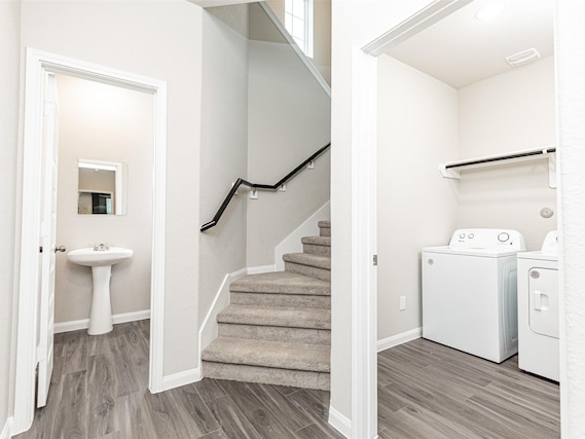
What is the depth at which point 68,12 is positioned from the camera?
1.71 meters

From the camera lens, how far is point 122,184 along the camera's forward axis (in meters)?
3.25

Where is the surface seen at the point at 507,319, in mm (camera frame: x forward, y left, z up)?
(2341, -1720, -797)

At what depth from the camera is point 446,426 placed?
157 centimetres

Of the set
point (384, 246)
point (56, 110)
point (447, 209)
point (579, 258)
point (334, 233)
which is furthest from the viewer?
point (447, 209)

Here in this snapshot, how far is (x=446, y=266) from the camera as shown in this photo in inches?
101

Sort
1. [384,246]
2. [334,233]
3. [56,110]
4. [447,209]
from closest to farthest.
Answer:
1. [334,233]
2. [56,110]
3. [384,246]
4. [447,209]

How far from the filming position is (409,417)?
5.39 ft

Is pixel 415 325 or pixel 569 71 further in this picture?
pixel 415 325

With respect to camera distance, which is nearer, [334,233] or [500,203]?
[334,233]

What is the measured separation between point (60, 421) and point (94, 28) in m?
2.23

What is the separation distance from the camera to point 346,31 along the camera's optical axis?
1.55 meters

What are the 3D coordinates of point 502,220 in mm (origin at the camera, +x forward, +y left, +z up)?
(2810, -2014, -10)

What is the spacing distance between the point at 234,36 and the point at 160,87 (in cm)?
106

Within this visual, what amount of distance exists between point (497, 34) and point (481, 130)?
37.8 inches

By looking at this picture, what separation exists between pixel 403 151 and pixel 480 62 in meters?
1.06

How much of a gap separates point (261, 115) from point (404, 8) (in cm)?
212

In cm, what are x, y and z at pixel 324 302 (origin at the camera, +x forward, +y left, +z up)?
(235, -25, -66)

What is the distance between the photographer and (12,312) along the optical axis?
5.06 feet

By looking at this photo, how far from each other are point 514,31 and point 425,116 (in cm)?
88

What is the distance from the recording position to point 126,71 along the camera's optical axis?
1.86 metres

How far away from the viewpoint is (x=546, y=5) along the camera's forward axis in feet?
6.35

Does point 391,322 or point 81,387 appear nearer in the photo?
point 81,387
